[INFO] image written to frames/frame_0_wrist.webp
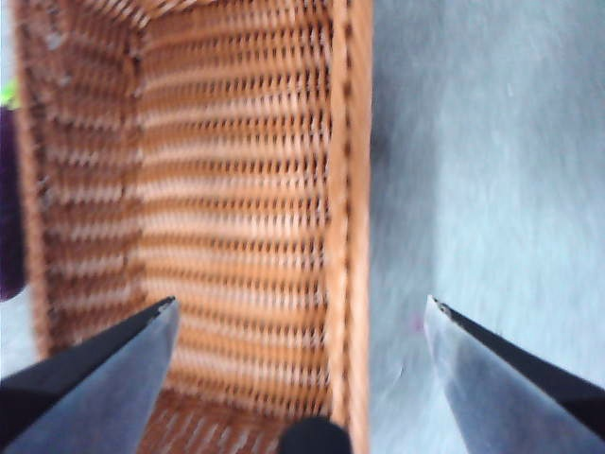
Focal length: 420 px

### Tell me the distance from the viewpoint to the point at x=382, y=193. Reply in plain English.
Roughly 21.4 centimetres from the viewpoint.

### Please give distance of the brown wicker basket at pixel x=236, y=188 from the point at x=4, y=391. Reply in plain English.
Roughly 18.2 centimetres.

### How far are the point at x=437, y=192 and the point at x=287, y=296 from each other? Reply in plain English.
~9.8 centimetres

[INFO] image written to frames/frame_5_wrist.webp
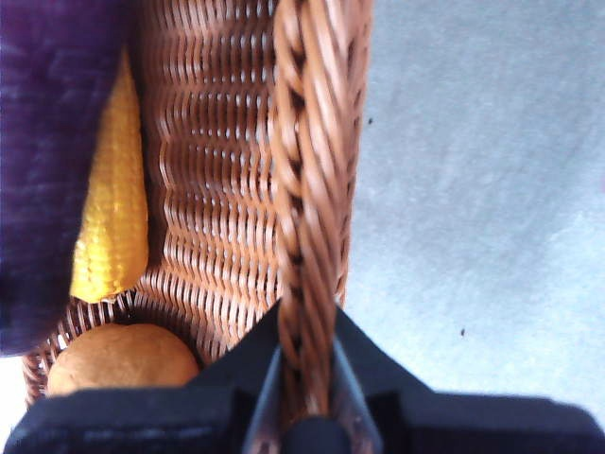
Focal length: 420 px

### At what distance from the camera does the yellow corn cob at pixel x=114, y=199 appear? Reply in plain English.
Somewhere near 19.1 centimetres.

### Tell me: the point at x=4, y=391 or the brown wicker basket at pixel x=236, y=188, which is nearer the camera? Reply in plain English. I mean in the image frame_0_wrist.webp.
The point at x=4, y=391, it seems.

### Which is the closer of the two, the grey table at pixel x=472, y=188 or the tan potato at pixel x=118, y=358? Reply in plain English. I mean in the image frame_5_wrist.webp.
The nearer one is the tan potato.

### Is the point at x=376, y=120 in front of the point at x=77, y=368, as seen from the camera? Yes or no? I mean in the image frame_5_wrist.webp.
no

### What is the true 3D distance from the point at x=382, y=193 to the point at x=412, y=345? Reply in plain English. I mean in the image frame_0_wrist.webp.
The distance is about 7.9 centimetres.

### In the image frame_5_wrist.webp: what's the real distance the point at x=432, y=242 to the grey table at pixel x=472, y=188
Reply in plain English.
~4.6 centimetres

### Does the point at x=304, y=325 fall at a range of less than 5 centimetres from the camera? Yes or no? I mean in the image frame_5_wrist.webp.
no

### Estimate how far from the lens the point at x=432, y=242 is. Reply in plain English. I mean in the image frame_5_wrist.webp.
It's roughly 30.3 centimetres from the lens.

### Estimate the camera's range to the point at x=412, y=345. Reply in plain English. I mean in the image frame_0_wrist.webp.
The point at x=412, y=345 sits about 21.7 centimetres away.

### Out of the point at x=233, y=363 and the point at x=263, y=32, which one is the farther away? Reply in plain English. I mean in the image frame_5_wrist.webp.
The point at x=263, y=32 is more distant.

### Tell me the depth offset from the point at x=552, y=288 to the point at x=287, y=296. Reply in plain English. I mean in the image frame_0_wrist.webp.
The point at x=287, y=296 sits 4.5 centimetres further back.

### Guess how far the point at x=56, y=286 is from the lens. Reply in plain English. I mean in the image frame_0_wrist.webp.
21.7 centimetres from the camera.

